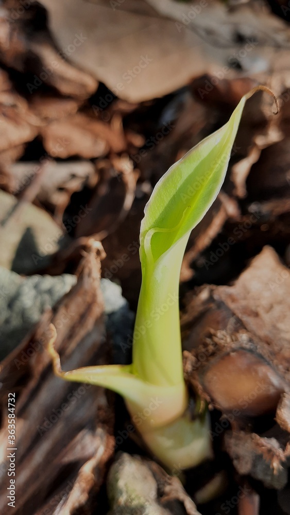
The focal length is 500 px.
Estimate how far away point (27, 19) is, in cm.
16.1
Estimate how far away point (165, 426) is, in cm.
12.3
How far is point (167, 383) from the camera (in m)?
0.117
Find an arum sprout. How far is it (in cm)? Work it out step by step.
Position in the image: (161, 305)
Edge pixels: (146, 444), (246, 94)
Apparent span = √((246 - 146)² + (444 - 94)²) = 364 px
True span ≈ 8.0 cm
Distance = focal length × true span / apparent span = 500 × 8.0 / 364 = 11.0 cm
